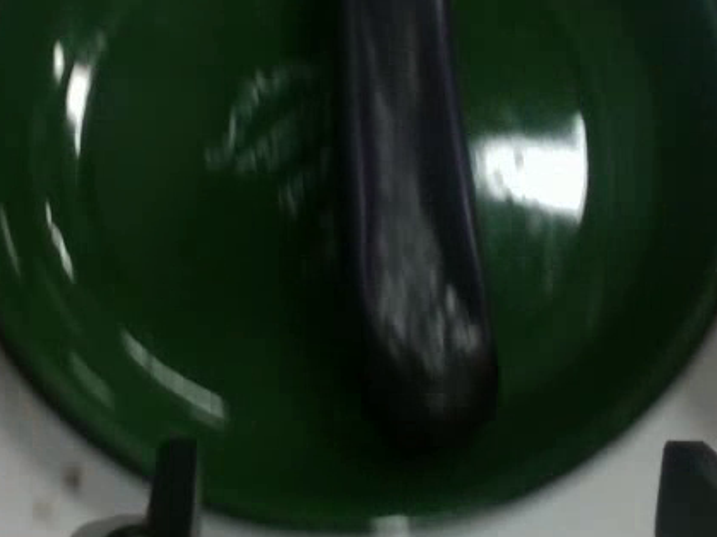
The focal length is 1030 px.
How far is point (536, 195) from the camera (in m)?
0.305
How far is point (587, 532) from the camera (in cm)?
29.1
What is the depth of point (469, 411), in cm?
27.0
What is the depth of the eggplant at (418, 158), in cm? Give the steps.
True span: about 3.2 cm
Edges: (345, 165), (466, 154)
Apparent span = sqrt((466 - 345)^2 + (165 - 154)^2) = 121 px
Depth = focal length * true span / apparent span = 1030 * 3.2 / 121 = 27.2 cm
